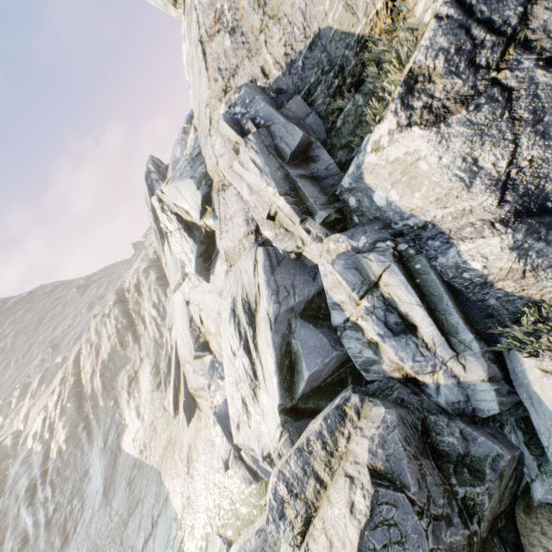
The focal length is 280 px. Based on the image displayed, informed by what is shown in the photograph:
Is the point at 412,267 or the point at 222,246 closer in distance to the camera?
the point at 412,267

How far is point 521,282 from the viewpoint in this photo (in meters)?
3.80

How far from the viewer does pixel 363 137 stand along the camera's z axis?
511cm

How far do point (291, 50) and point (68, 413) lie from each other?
36.3 metres

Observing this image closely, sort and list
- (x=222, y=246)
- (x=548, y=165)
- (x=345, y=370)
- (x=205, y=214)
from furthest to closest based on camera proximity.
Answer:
(x=205, y=214), (x=222, y=246), (x=345, y=370), (x=548, y=165)

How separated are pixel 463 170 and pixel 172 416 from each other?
808 inches

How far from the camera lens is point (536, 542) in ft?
12.3

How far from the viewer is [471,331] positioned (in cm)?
419

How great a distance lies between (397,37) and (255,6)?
4.59 m

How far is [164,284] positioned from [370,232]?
2761cm

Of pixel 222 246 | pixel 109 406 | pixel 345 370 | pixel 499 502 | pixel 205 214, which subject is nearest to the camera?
pixel 499 502

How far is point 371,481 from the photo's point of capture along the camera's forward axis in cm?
340

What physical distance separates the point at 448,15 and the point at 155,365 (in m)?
26.2

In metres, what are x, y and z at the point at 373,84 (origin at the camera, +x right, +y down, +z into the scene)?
(1.79, -3.55, 5.11)

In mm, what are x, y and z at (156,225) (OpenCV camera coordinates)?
(-8142, -3439, 18812)

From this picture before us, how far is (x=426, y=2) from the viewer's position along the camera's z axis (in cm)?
410

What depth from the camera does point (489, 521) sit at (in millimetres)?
3486

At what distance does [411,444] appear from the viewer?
3842 mm

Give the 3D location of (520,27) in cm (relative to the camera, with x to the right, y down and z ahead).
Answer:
(309, -315, 349)

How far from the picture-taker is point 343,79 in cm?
570

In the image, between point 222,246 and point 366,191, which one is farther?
point 222,246

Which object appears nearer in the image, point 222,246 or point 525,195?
point 525,195

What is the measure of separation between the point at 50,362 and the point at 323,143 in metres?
56.4
